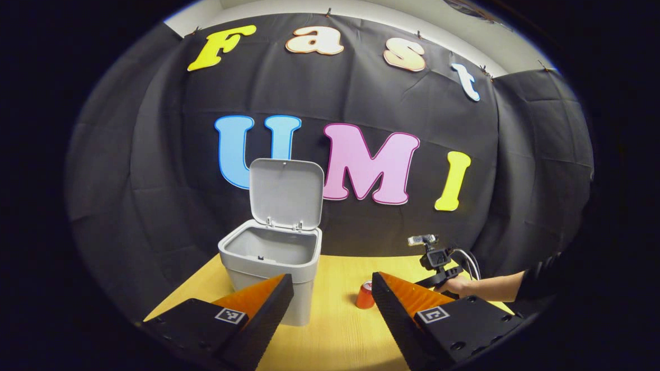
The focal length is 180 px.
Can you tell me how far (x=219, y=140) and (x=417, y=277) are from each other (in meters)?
1.023

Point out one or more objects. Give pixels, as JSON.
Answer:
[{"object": "wooden counter", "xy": [338, 330]}]

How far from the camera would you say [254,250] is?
460 millimetres

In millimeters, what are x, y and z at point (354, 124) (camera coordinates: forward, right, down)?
(590, 83, -243)

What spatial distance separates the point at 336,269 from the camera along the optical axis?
2.209 ft

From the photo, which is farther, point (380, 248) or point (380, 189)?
point (380, 248)

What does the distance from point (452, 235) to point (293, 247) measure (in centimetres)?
78.2

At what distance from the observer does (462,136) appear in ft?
1.941

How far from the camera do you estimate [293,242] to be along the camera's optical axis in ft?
1.553

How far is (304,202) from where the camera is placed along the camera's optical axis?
1.442 ft

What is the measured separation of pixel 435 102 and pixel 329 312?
0.943 meters

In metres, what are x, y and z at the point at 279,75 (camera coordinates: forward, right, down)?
(0.524, -0.190, -0.463)

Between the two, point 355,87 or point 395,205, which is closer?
point 355,87

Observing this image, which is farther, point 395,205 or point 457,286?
point 395,205

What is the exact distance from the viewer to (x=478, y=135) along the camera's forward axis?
1.924 feet

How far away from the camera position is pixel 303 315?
1.045 ft

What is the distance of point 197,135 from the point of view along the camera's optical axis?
56.0 centimetres

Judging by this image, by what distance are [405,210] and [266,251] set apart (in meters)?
0.554
